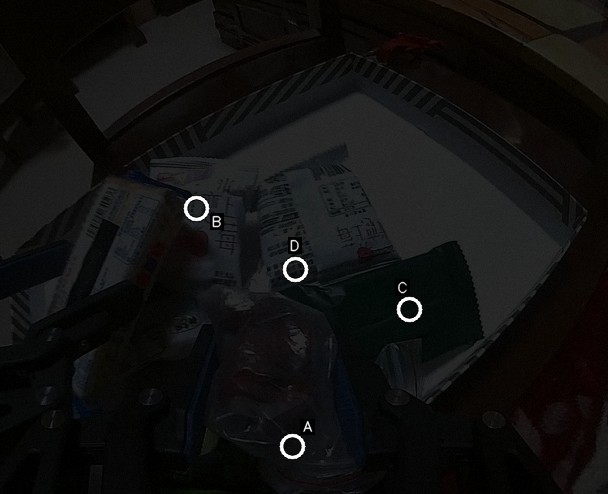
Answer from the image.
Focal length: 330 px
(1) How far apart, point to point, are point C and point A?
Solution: roughly 3.1 inches
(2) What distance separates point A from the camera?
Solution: roughly 3.7 inches
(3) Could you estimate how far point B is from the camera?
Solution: roughly 6.4 inches
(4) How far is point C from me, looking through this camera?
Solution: roughly 5.6 inches
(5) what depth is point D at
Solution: roughly 5.5 inches
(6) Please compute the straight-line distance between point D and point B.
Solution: roughly 2.5 inches
